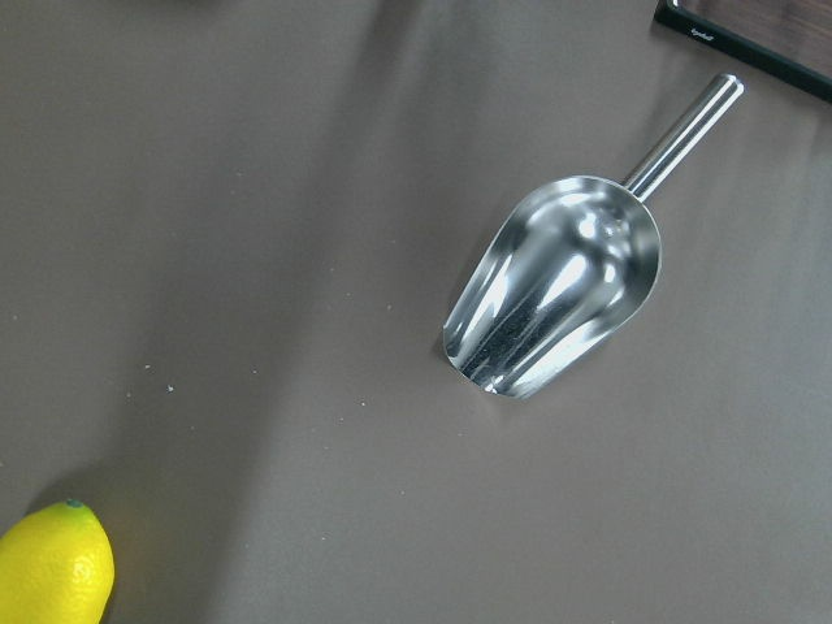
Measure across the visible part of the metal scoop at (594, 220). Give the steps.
Actual span ≈ 8.7 cm
Opposite edges: (559, 179), (652, 289)
Apparent span = √((652 - 559)² + (289 - 179)²) = 144 px
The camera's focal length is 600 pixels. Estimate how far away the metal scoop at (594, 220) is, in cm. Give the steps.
Depth = focal length · actual span / apparent span = 600 · 8.7 / 144 = 36.2 cm
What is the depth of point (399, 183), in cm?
38.9
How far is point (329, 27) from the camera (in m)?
0.39
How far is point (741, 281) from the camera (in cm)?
41.1
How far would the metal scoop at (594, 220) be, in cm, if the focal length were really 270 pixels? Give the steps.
Depth = focal length · actual span / apparent span = 270 · 8.7 / 144 = 16.3 cm
